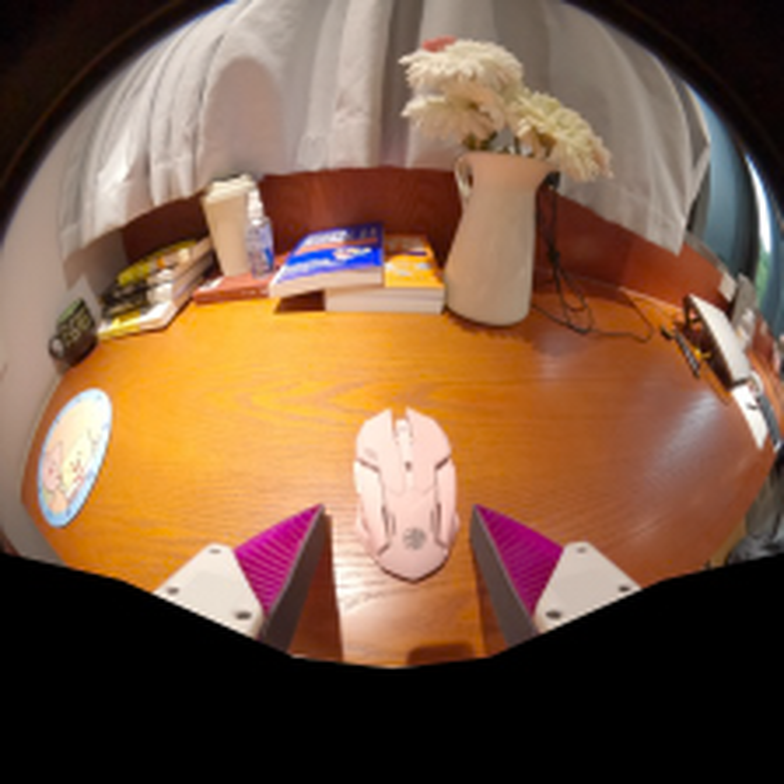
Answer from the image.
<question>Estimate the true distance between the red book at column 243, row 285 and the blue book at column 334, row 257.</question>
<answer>The distance is about 144 mm.</answer>
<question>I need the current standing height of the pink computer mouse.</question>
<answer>It stands 42 mm high.</answer>
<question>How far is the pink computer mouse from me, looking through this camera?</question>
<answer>The pink computer mouse sits about 178 mm away.</answer>
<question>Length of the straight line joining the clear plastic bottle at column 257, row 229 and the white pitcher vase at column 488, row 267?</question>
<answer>approx 310 mm</answer>
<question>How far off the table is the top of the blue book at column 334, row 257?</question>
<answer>Its top is 62 mm up.</answer>
